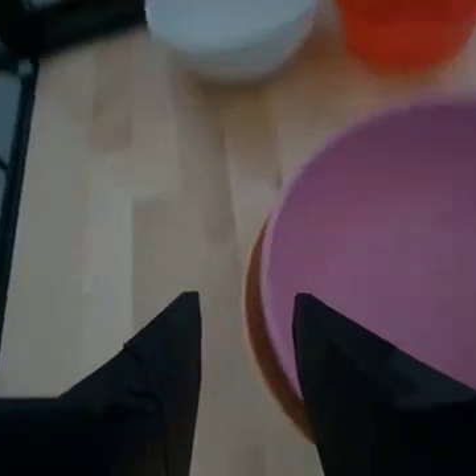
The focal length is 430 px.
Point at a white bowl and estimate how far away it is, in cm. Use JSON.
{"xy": [232, 53], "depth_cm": 32.7}
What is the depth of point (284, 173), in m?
0.335
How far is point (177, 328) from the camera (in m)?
0.083
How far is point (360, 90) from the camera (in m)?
0.348
